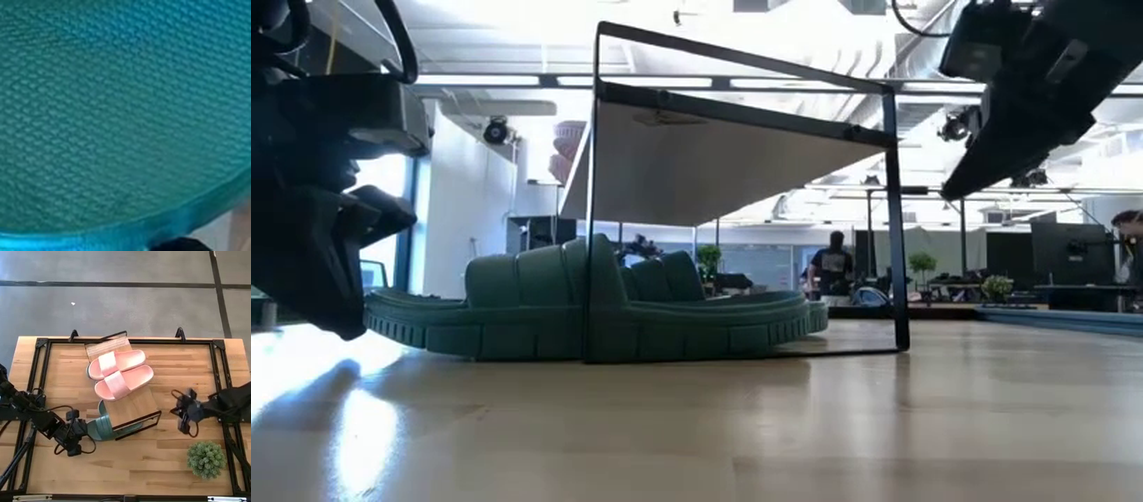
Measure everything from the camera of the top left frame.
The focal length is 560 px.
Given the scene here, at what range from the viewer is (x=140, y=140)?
0.106 meters

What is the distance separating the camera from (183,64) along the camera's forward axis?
0.367 ft

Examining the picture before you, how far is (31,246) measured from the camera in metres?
0.096

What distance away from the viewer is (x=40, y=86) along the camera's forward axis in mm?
109

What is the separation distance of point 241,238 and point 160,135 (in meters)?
0.031

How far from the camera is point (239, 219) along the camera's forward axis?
12.0 cm

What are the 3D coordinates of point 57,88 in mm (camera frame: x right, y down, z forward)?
(-13, -7, 109)

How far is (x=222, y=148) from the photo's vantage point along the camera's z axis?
0.345 feet

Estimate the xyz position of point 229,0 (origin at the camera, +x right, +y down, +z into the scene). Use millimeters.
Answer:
(21, -25, 117)

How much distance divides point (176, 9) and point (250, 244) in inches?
2.05

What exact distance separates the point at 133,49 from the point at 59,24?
0.016 metres

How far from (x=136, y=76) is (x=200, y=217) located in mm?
30

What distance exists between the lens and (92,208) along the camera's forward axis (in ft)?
0.326

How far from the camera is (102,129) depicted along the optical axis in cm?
10.6

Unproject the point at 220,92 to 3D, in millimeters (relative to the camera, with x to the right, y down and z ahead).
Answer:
(19, -6, 110)

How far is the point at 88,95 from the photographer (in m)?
0.109
